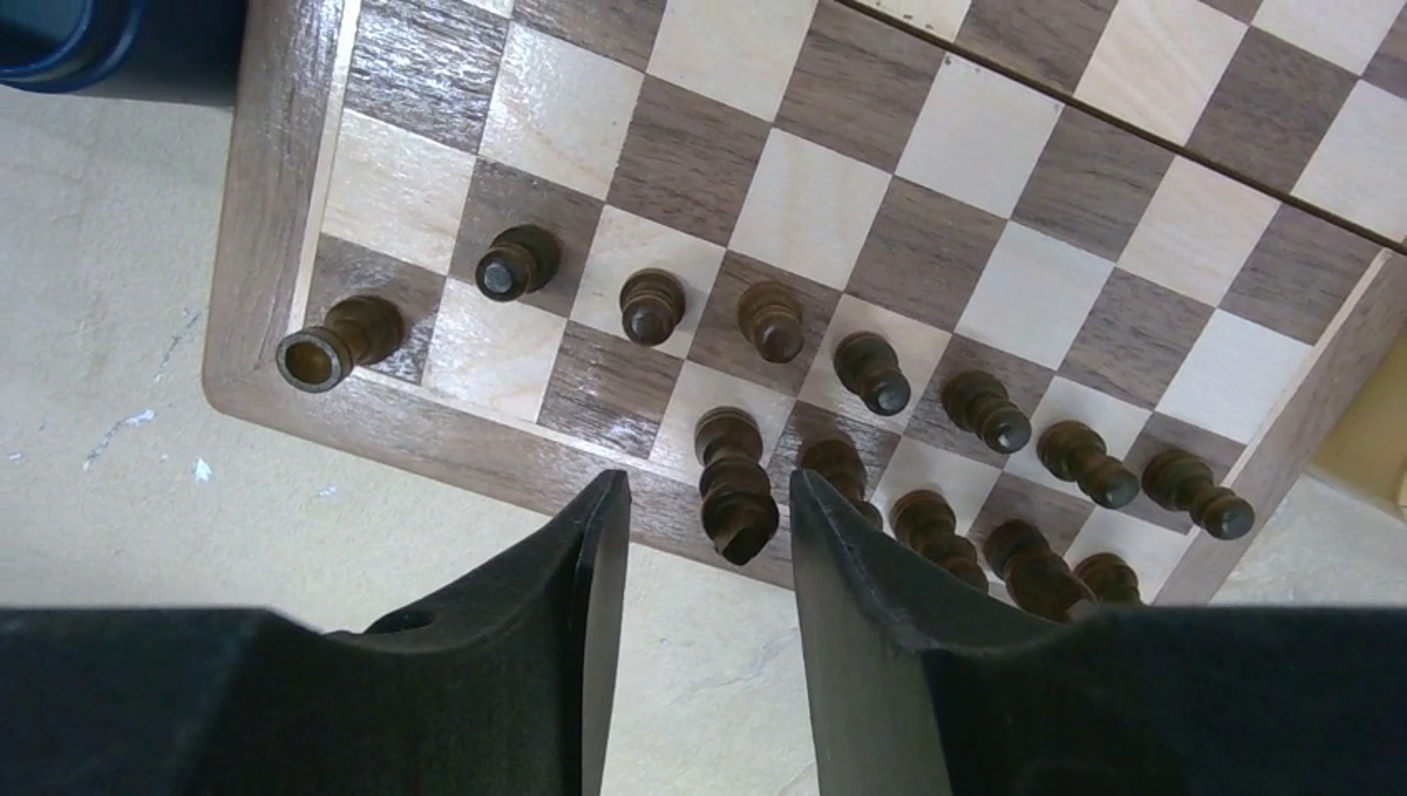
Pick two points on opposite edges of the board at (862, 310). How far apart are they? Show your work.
Actual size: about 25.5 cm
Endpoints: (320, 142), (1276, 439)
Size in the image = sqrt((1276 - 320)^2 + (439 - 142)^2) = 1001 px
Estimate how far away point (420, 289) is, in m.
0.17
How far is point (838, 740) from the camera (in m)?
0.10
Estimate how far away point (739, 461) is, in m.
0.17
